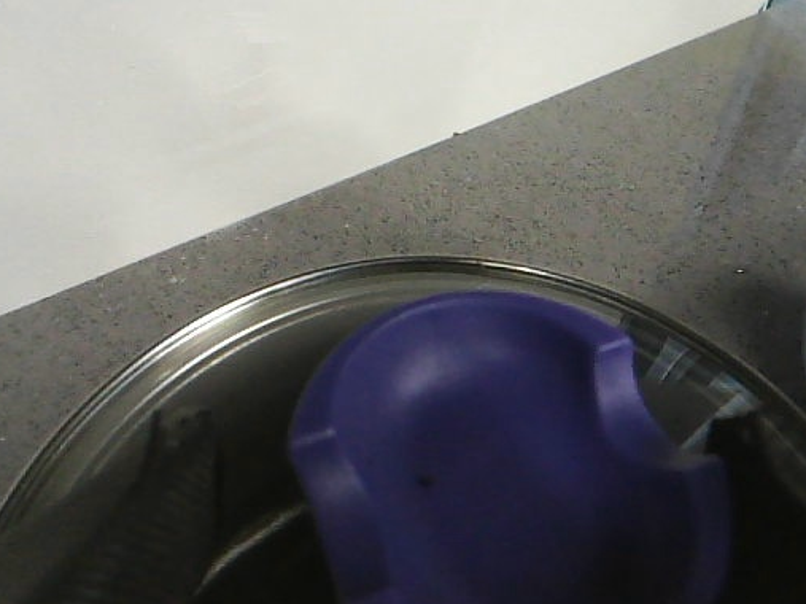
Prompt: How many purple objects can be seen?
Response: One

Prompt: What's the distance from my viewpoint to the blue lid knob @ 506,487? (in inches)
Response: approx. 4.5 inches

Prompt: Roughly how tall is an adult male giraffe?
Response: About 5 to 5.5 metres

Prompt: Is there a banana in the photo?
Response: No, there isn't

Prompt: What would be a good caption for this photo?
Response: A purple plastic object and a round, shiny metal rim seen close up against a speckled grey surface.

